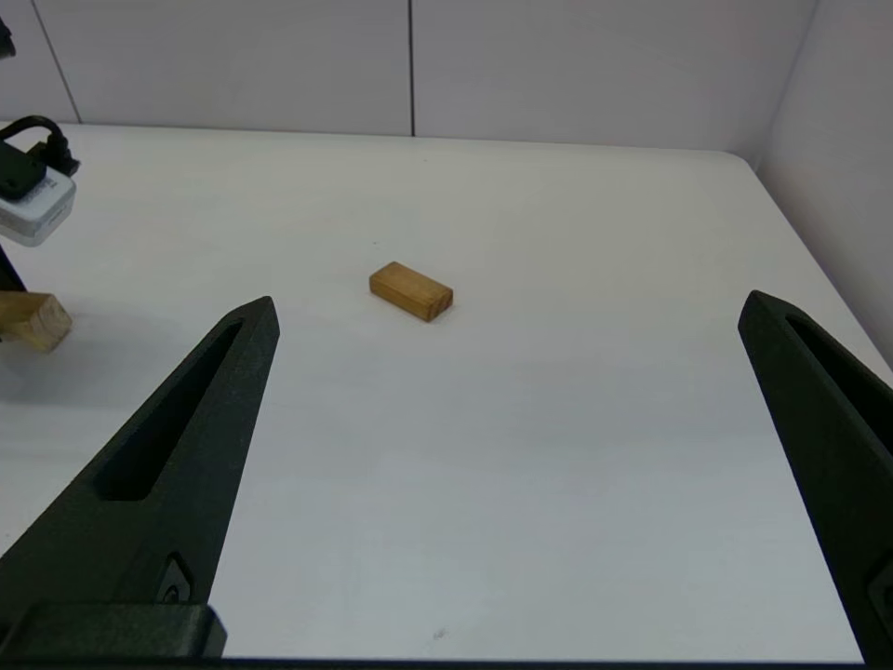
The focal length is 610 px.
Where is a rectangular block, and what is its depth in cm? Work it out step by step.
Location: (398, 282)
Edges: (375, 273), (445, 308)
Size in pixels = √((445 - 375)² + (308 - 273)²) = 78 px
Physical size ≈ 6.0 cm
Depth = focal length × physical size / size in pixels = 610 × 6.0 / 78 = 46.9 cm
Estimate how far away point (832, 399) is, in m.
0.090
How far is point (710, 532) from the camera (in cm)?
31.2
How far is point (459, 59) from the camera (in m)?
0.598
